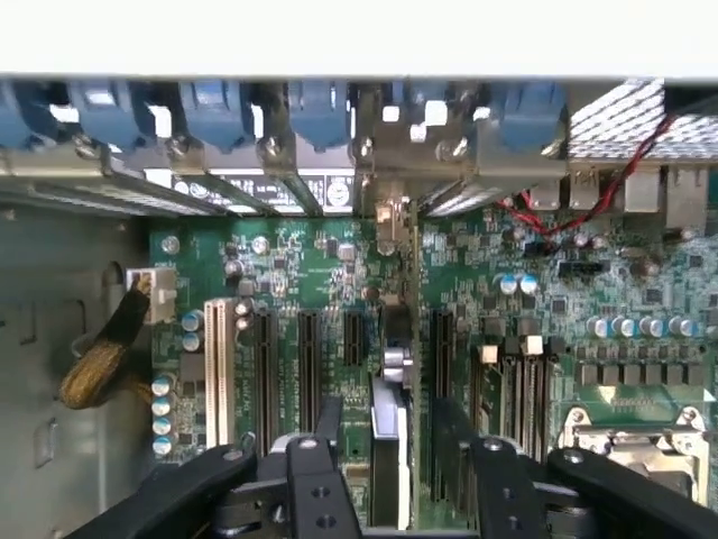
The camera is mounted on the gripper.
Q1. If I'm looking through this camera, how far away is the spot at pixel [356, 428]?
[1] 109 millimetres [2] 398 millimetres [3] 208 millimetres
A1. 3

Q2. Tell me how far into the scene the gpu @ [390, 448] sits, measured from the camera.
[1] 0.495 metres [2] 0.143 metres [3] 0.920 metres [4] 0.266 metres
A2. 2

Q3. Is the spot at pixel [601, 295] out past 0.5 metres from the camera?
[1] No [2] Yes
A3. 1

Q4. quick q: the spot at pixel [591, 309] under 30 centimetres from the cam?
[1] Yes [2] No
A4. 1

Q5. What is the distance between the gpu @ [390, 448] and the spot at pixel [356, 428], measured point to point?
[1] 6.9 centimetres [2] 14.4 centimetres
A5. 1

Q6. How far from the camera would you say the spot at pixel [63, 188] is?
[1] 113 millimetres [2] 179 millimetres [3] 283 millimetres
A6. 1

